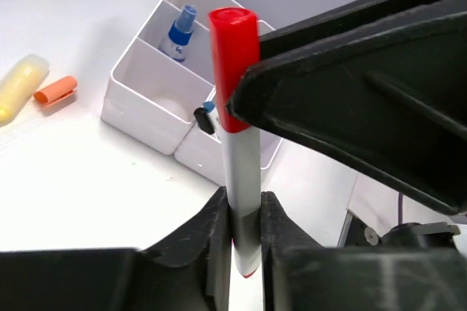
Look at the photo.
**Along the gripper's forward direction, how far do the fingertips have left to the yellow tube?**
17.2 cm

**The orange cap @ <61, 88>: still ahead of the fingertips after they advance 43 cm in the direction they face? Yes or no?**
no

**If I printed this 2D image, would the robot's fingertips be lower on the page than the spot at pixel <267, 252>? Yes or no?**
no

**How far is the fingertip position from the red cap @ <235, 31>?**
8.7 cm

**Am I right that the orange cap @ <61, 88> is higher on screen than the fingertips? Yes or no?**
yes

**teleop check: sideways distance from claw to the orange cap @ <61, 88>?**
left: 19.7 cm

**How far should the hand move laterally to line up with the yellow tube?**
left: 23.0 cm

